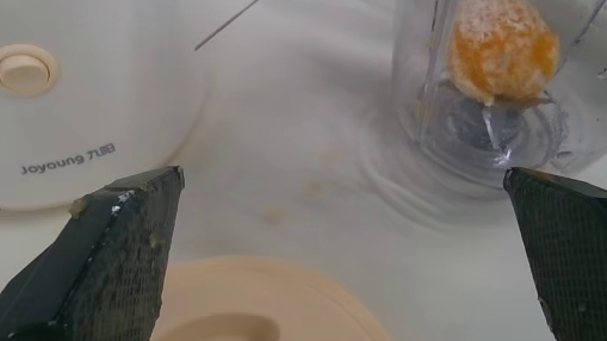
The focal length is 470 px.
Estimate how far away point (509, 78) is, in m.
0.218
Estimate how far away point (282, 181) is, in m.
0.249
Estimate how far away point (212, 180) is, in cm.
24.8
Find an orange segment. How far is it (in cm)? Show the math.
Pixel: (505, 48)
Edge pixels: (451, 48), (558, 48)
Size in pixels = 558 - 451 = 107 px
Actual size ~ 4.7 cm
Distance = focal length * actual size / size in pixels = 470 * 4.7 / 107 = 20.6 cm
